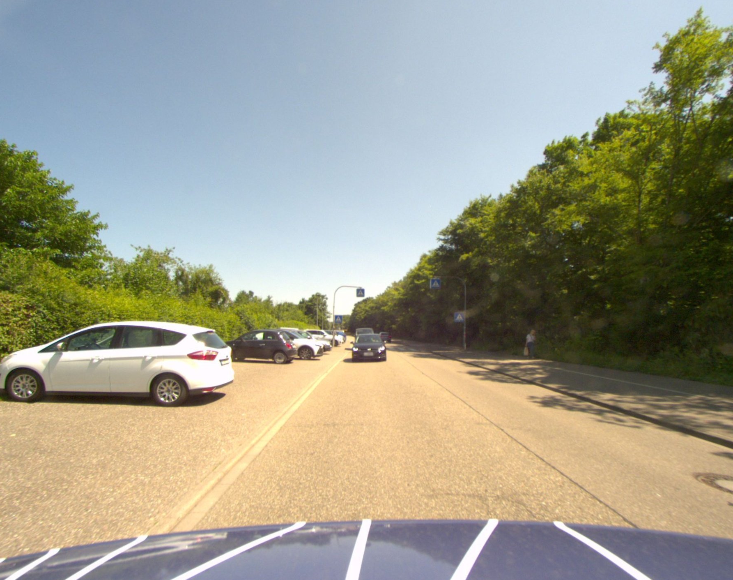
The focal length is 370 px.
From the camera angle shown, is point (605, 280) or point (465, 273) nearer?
point (605, 280)

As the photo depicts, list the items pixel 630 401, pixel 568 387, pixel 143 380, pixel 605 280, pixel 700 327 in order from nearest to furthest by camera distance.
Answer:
pixel 143 380, pixel 630 401, pixel 568 387, pixel 700 327, pixel 605 280

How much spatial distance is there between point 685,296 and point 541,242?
806 centimetres

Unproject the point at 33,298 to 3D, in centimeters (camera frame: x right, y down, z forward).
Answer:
(-881, 28, 994)

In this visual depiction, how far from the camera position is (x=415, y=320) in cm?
6521

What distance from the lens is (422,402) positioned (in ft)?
27.3

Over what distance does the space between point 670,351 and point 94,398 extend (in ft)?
51.7

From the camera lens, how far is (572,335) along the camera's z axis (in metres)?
19.7

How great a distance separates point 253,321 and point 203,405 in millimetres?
18949

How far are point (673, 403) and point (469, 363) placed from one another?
11.4 metres

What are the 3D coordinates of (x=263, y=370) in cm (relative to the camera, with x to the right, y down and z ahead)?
(-410, 322, 1456)

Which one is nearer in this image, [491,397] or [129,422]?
[129,422]

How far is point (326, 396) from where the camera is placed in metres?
9.25

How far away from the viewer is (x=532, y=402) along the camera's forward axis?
349 inches

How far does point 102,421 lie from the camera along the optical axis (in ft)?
20.6

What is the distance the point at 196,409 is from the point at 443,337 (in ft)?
139

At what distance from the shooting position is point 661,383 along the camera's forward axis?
443 inches

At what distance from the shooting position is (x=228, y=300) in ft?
92.4

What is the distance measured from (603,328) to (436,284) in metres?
14.7

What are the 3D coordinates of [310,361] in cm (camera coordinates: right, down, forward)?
(-301, 381, 1945)

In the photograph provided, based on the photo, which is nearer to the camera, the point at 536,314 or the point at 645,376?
the point at 645,376

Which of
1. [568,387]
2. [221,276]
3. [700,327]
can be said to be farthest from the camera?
[221,276]

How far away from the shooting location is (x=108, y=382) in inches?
268
